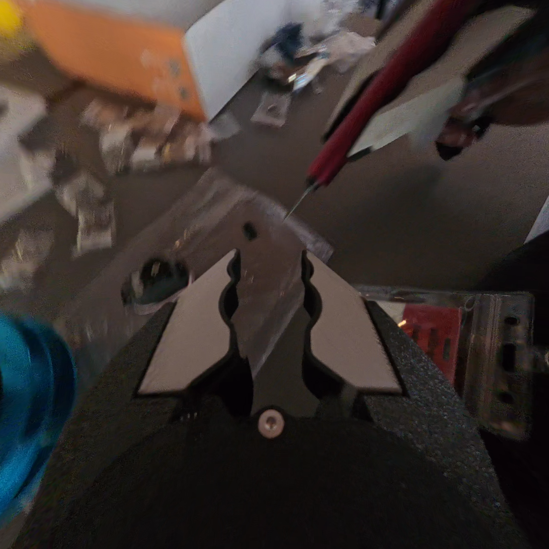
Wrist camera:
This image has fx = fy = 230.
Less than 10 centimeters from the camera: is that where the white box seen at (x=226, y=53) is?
No.
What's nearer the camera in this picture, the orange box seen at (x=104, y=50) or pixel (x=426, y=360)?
Pixel (x=426, y=360).
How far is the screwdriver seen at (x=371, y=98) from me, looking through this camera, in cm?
13.7 centimeters.
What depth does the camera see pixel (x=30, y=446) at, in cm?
12.1 centimeters.
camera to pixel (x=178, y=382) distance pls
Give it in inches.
2.5 inches.
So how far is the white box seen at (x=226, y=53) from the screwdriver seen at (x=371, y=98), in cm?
23.8 centimeters.
